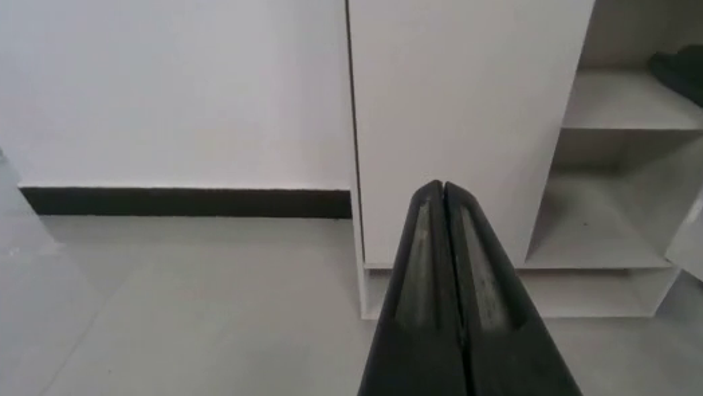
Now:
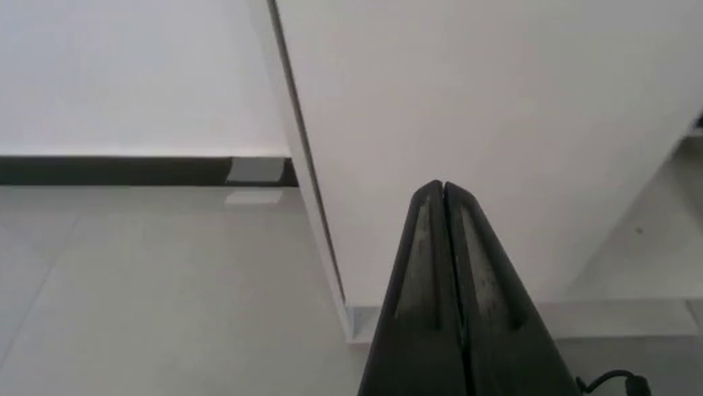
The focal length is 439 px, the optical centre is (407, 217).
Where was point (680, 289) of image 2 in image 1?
[617, 261]
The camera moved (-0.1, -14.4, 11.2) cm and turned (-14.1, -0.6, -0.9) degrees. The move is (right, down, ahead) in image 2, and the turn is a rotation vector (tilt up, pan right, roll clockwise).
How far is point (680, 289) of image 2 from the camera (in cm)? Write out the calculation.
Same point in image 1: (617, 261)
Lens distortion: small
Corrected for the turn = (617, 261) rotated by (14.1, 0.6, 0.9) degrees = (624, 156)
Disparity in y = 156 - 289 = -133 px
Pixels from centre = 156 - 217 = -61 px
Depth = (focal length * move down - pixels from centre * move ahead) / disparity = (439 * (-14.4) - (-61) * 11.2) / (-133) = (-6321.6 - (-683.2)) / (-133) = -5638.4 / (-133) = 42.4 cm
